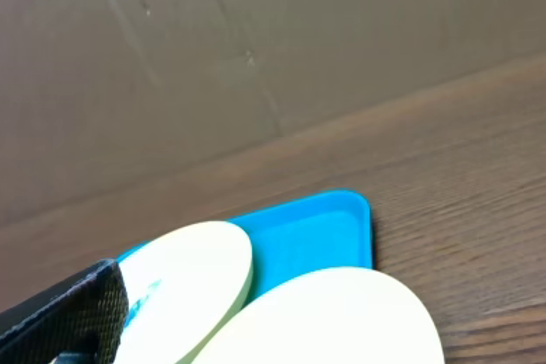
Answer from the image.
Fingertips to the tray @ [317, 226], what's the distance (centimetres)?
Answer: 33.5
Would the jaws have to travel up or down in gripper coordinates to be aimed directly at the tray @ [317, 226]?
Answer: down
